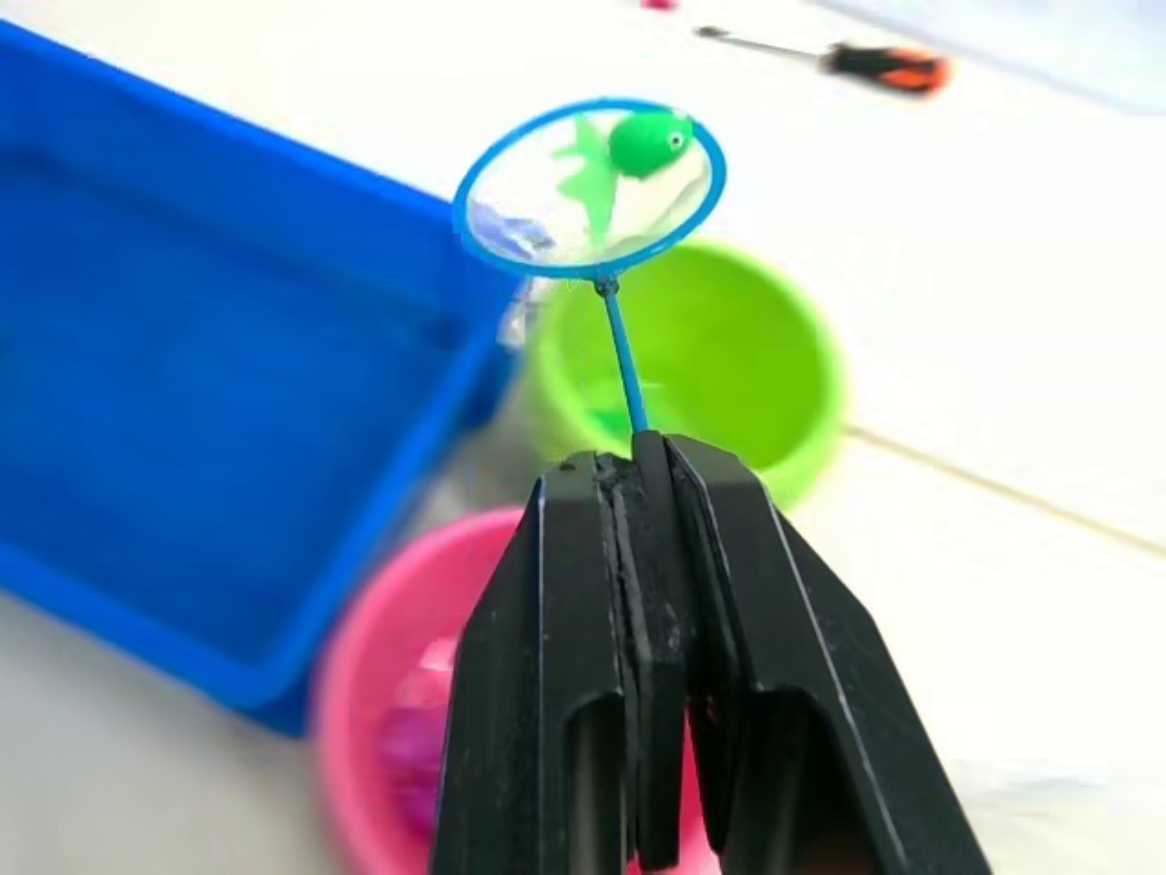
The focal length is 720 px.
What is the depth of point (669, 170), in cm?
19.0
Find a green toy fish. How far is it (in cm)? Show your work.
Position in the image: (645, 144)
Edges: (576, 125), (638, 179)
Size in pixels = √((638 - 576)² + (179 - 125)²) = 82 px
Physical size ≈ 2.3 cm
Depth = focal length · physical size / size in pixels = 720 · 2.3 / 82 = 20.2 cm
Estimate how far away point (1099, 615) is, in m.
0.320
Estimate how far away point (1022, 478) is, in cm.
35.7
